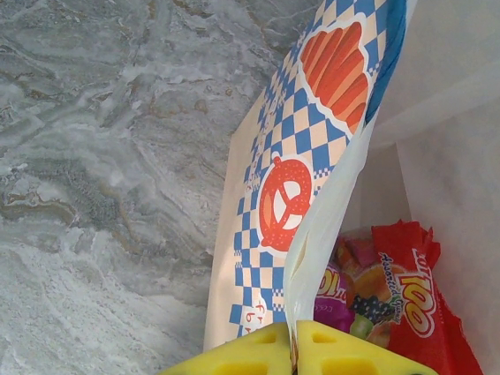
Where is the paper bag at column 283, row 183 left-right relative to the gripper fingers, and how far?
left by 4 millimetres
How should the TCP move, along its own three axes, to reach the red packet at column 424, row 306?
right by 98 millimetres, down by 101 millimetres, forward by 129 millimetres
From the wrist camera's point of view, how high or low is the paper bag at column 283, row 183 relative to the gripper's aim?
up by 15 millimetres
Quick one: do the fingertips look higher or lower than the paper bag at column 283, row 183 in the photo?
lower
